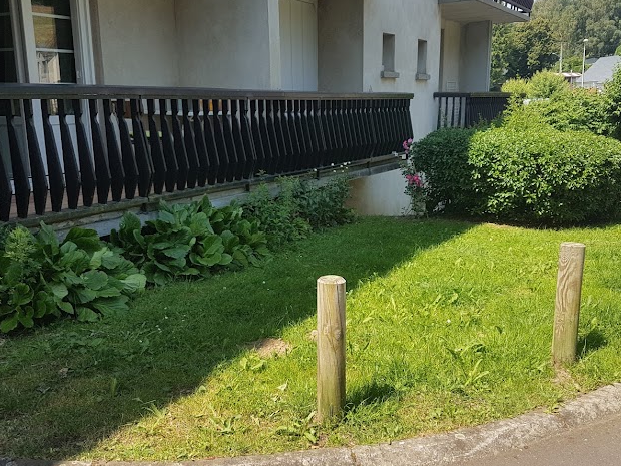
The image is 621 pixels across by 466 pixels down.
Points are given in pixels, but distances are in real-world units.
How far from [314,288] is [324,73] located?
7519mm

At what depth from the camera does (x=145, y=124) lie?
22.3 feet

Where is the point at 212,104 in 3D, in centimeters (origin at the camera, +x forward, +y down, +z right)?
(687, -142, -108)

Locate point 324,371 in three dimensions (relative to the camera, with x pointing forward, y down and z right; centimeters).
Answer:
(332, 74, 7)

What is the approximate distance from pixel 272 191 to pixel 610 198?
4647mm

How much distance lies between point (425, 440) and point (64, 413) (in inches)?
77.9

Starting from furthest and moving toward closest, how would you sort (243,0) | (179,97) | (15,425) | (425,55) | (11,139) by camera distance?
(425,55), (243,0), (179,97), (11,139), (15,425)

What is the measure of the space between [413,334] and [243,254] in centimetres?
247

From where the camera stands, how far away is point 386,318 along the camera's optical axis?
16.1 ft

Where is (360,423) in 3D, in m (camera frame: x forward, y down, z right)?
(3.39, 1.04, 0.27)

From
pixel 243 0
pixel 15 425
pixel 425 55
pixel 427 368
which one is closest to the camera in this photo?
pixel 15 425

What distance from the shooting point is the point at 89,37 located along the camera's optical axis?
7.60 meters

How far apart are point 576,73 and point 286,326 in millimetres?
73178

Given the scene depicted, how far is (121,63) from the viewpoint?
314 inches

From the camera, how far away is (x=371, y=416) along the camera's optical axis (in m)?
3.44

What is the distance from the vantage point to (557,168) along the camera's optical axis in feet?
26.5

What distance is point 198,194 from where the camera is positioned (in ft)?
21.9

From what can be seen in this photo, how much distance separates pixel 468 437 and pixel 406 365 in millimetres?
778

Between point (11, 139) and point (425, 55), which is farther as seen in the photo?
point (425, 55)

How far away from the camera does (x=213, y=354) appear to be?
14.0 ft

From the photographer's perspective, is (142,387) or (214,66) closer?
(142,387)

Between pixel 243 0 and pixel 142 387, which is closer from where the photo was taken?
pixel 142 387

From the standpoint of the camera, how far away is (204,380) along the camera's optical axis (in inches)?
154
